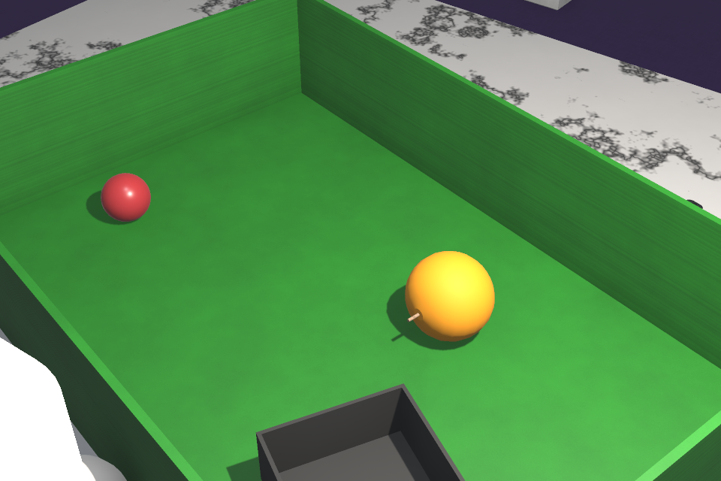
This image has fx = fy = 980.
Question: How far is the ball at (125,197) located from the surface at (547,168) (meters)? No need to be exact.
Answer: 0.36

Question: How far is the surface at (215,367) located from the surface at (541,308) (meters)? No need to be exact.
Answer: 0.26

Question: How far is the surface at (227,4) located from the surface at (656,90) (meters)? No need to be exact.
Answer: 0.53

Question: How far is the surface at (271,198) located from the surface at (16,95) (meters)? No need to be exact.
Answer: 0.24

